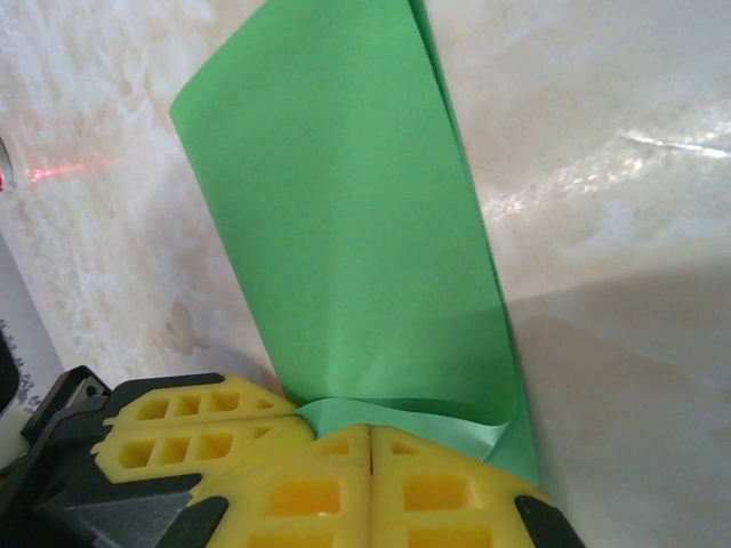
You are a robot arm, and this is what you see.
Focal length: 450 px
From the viewpoint of this photo, the spot at pixel <696, 271> is 6.3 centimetres away.
In camera coordinates, the spot at pixel <43, 530> has a depth of 13.0 centimetres.
The camera's distance to the spot at pixel <487, 442> comes out to 10.1 centimetres.
In this image, the depth of the spot at pixel <105, 285> is roughly 29.8 centimetres.
In camera coordinates, the spot at pixel <79, 268> has a depth of 33.8 centimetres.
Measured from the camera, the spot at pixel <616, 461> is 8.1 centimetres away.
The camera is separated from the spot at pixel <425, 297> by 10.1 centimetres.
